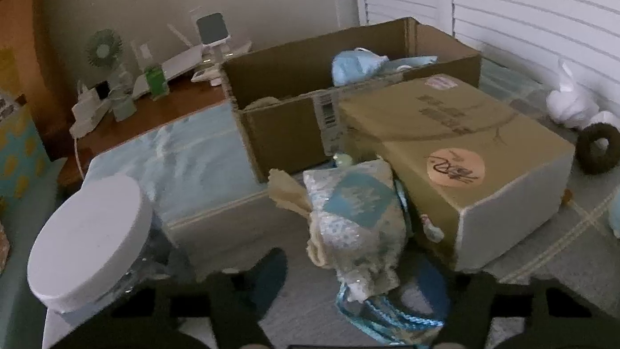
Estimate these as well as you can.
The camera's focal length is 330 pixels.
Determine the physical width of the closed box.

approximately 1.2 inches

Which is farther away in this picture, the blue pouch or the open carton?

the open carton

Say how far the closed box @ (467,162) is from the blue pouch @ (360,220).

approximately 2.4 inches

